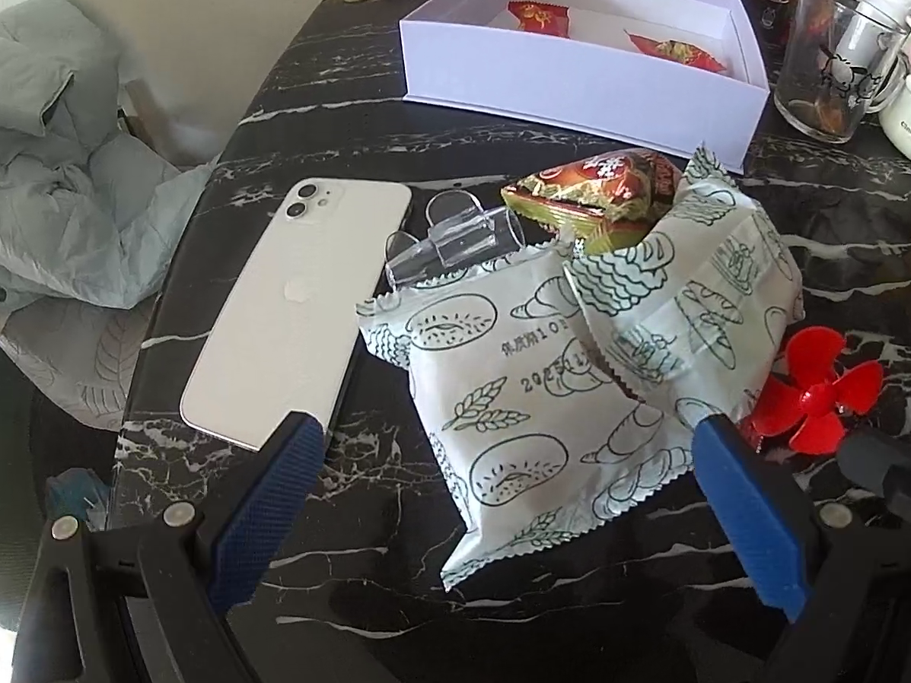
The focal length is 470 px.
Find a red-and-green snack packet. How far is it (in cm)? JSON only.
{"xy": [593, 202], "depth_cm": 17.3}
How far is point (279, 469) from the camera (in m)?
0.085
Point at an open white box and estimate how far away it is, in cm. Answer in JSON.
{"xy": [584, 81], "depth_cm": 24.6}
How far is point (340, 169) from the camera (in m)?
0.252
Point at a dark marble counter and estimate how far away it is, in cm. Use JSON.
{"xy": [867, 247], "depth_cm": 22.1}
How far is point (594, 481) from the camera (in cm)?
12.0
